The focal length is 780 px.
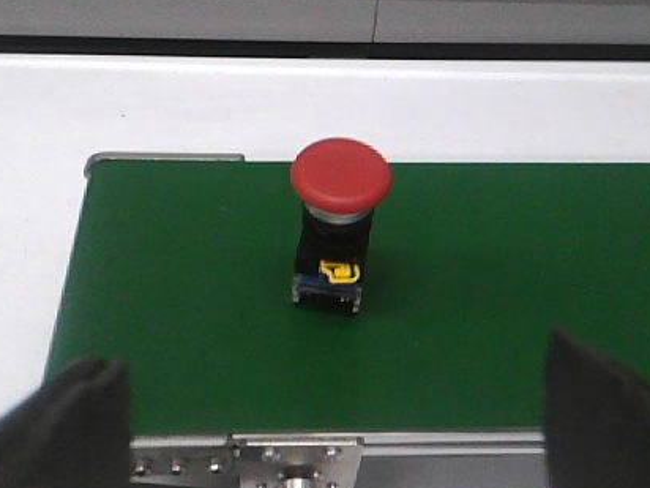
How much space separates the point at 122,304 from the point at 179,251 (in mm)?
36

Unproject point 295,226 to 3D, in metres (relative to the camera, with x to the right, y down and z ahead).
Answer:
(-0.014, -0.008, 0.373)

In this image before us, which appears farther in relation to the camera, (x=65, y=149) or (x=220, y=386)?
(x=65, y=149)

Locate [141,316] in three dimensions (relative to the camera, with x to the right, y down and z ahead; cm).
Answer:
(-7.9, 3.1, 33.7)

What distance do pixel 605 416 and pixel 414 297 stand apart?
0.835ft

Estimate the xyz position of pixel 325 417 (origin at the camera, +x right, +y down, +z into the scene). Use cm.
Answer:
(0.0, 6.9, 31.1)

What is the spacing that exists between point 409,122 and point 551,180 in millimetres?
147

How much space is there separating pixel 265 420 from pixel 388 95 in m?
0.296

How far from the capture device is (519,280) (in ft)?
1.180

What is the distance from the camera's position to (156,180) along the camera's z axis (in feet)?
1.264

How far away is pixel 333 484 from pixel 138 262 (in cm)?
13.0

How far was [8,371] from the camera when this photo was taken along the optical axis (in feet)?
1.289

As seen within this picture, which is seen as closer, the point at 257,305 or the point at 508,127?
the point at 257,305

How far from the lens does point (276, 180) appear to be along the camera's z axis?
39.0 centimetres

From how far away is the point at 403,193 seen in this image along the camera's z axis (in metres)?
0.389

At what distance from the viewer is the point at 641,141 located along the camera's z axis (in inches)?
20.65

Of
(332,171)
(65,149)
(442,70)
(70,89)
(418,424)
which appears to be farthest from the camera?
(442,70)

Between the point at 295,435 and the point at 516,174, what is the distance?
0.601 ft

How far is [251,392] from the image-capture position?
0.316 metres

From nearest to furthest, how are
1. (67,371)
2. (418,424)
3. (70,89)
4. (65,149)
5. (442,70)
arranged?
(67,371) → (418,424) → (65,149) → (70,89) → (442,70)

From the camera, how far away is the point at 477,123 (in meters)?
0.527

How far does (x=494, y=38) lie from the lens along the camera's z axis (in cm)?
56.2
